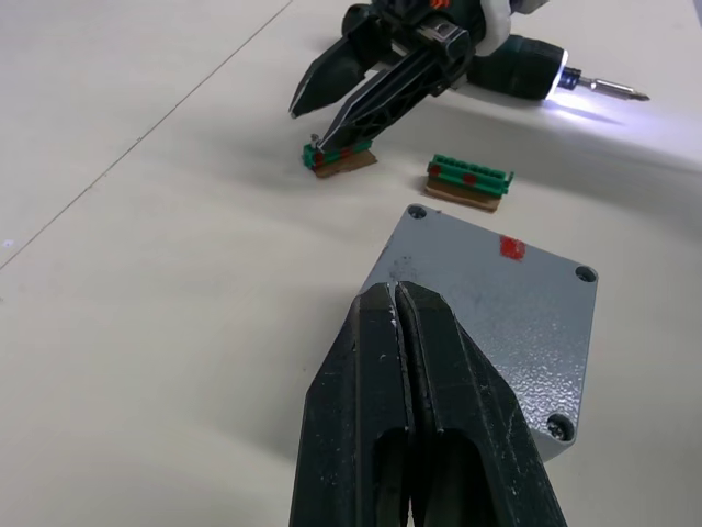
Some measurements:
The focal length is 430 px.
lens-to-surface at column 572, row 293 distance - 15.1 cm
spatial distance the surface at column 572, row 293 to the surface at column 470, row 249 - 3.8 cm
the surface at column 470, row 249 z-depth - 15.9 cm
lens-to-surface at column 552, row 89 distance - 31.4 cm
nearer the camera, the surface at column 557, row 102 or the surface at column 496, row 429 - the surface at column 496, row 429
